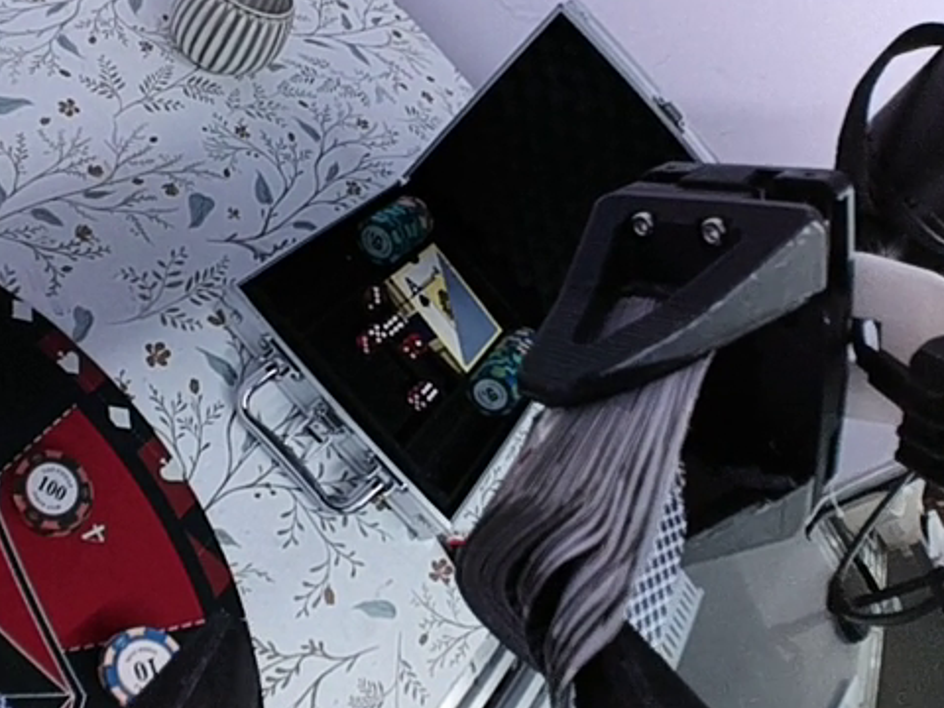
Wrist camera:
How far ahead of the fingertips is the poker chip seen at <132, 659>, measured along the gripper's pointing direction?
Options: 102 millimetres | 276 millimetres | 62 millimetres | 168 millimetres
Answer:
102 millimetres
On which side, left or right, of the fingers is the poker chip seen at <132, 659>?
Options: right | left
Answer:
left
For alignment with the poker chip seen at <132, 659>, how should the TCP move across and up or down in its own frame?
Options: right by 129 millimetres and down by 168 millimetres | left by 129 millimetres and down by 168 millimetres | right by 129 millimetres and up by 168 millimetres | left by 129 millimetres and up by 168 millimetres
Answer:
left by 129 millimetres and down by 168 millimetres
